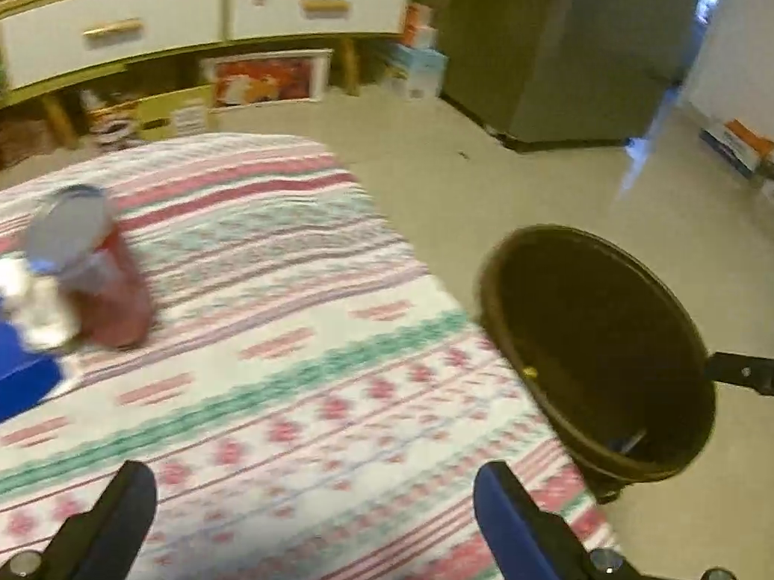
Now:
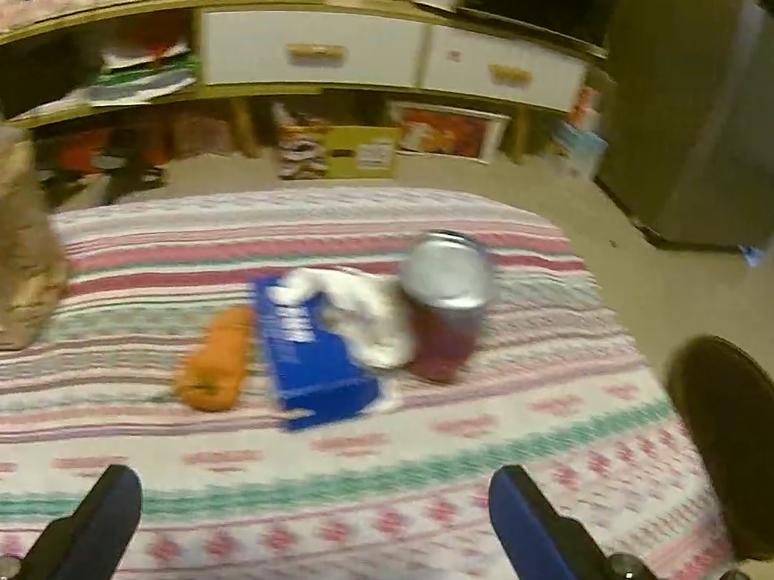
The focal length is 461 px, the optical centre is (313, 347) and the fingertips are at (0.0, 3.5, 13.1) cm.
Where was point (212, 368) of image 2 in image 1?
out of view
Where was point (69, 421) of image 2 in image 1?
out of view
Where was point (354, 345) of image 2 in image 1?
[25, 331]
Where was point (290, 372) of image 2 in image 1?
out of view
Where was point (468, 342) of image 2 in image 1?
[116, 301]
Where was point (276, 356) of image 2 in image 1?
out of view
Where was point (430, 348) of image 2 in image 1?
[95, 316]
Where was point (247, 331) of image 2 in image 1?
out of view
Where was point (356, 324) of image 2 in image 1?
[27, 308]
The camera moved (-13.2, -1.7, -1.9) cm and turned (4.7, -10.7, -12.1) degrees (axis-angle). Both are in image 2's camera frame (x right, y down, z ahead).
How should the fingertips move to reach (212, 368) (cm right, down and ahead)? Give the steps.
In image 1: out of view, so can't triangulate
Depth ≈ 24.1 cm
Right of the camera = (x - centre x) * depth / focal length = (212 - 313) * 24.1 / 461 = -5.3 cm
Down from the camera = (y - centre y) * depth / focal length = (368 - 347) * 24.1 / 461 = 1.1 cm
Offset = (right, down, depth) - fingertips = (-5.3, 1.1, 24.1) - (0.0, 3.5, 13.1) = (-5.3, -2.4, 11.0) cm
Between the fingers? no
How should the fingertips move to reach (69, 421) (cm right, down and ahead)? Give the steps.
In image 1: out of view, so can't triangulate
Depth ≈ 23.0 cm
Right of the camera ≈ -13.7 cm
Down from the camera ≈ 4.1 cm
Offset = (right, down, depth) - fingertips = (-13.7, 4.1, 23.0) - (0.0, 3.5, 13.1) = (-13.7, 0.6, 9.9) cm
Between the fingers? no
